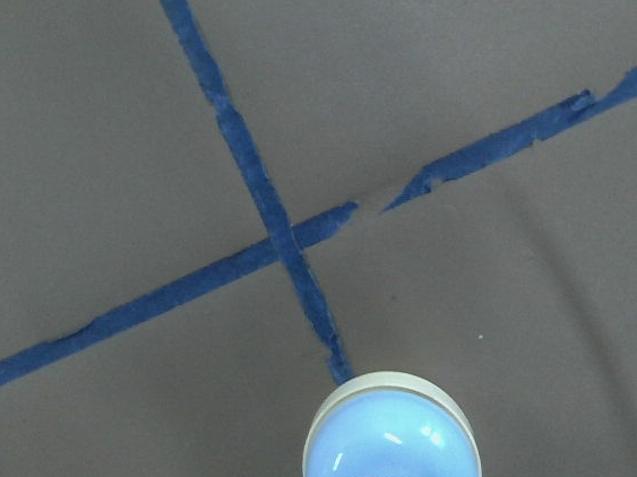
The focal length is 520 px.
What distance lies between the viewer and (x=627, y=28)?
0.184 metres

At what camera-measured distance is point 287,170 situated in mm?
203

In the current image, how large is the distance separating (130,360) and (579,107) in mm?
199

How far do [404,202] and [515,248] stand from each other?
0.044 metres

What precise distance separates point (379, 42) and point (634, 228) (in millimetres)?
116

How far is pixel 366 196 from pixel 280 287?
0.160 feet

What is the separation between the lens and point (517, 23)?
189mm

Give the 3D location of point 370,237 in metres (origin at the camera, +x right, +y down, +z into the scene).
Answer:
(0.020, 0.000, 0.199)

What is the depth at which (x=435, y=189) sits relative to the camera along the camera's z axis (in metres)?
0.195

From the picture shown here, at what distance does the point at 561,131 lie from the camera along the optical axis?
0.188 m

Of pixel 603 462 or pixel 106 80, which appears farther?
pixel 106 80

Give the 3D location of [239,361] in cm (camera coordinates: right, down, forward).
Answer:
(-3.1, 4.9, 20.9)

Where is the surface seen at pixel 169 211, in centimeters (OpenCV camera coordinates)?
(-5.9, -1.1, 21.0)

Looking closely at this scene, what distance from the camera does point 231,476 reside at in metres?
0.211

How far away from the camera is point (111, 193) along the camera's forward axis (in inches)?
8.38

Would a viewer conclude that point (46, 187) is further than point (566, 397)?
Yes

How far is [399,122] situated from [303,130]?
0.121 feet

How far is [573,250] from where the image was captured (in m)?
0.190

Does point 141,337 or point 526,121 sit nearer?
point 526,121

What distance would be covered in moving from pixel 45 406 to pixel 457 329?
0.172 meters

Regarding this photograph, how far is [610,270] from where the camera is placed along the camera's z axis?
18.8 cm
